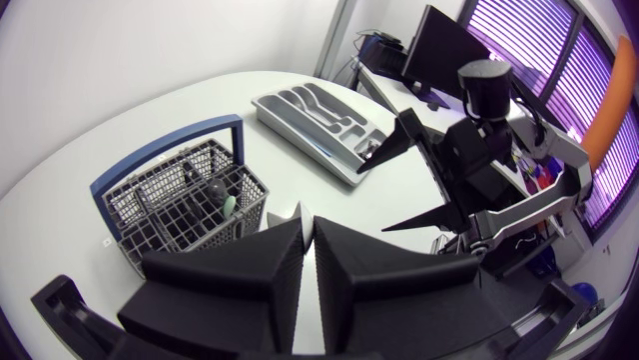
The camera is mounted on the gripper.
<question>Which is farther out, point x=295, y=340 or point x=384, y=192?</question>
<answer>point x=384, y=192</answer>
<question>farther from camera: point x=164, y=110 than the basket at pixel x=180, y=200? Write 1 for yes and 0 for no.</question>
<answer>1</answer>
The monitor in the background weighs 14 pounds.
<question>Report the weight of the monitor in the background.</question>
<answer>14 pounds</answer>
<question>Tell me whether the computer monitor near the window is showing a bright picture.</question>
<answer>No, the monitor's screen is dark.</answer>
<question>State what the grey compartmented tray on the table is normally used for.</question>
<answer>Sorting and storing cutlery.</answer>
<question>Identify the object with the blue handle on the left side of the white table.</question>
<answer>It is a grey dishwasher cutlery basket.</answer>
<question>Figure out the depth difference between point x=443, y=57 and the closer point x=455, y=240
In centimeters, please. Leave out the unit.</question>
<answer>66.9</answer>
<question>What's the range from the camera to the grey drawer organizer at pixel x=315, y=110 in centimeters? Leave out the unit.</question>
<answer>73.6</answer>
